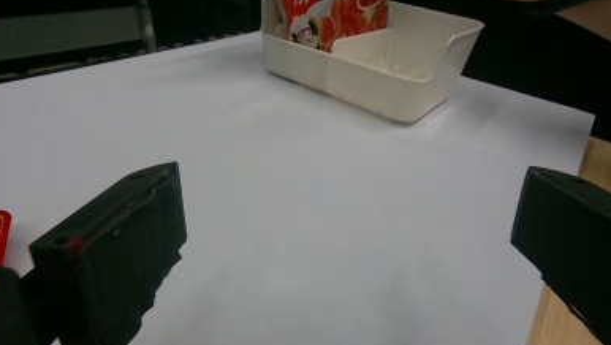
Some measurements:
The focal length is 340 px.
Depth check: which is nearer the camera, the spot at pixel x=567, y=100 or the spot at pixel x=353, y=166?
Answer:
The spot at pixel x=353, y=166.
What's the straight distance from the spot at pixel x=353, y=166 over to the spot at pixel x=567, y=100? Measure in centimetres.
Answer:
Roughly 39.3cm.
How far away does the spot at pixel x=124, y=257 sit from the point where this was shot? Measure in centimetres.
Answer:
Roughly 6.6cm.
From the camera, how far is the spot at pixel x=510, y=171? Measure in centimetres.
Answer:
Roughly 30.3cm.
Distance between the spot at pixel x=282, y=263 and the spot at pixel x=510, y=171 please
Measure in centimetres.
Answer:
Roughly 22.8cm.
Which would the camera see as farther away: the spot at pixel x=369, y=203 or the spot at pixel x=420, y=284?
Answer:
The spot at pixel x=369, y=203.
